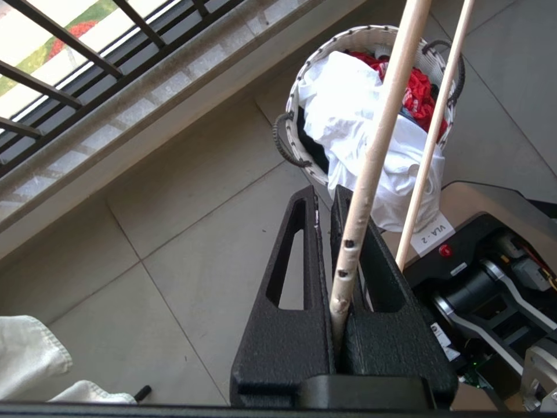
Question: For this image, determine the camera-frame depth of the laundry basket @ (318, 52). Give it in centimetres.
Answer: 88.3 centimetres

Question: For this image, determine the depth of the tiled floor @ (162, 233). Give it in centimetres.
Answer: 129.8 centimetres

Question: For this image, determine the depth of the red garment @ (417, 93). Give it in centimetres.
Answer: 82.8 centimetres

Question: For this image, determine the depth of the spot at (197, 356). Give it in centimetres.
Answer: 129.2 centimetres

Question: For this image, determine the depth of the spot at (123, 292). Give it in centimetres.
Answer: 131.7 centimetres

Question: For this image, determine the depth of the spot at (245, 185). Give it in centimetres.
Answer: 126.4 centimetres

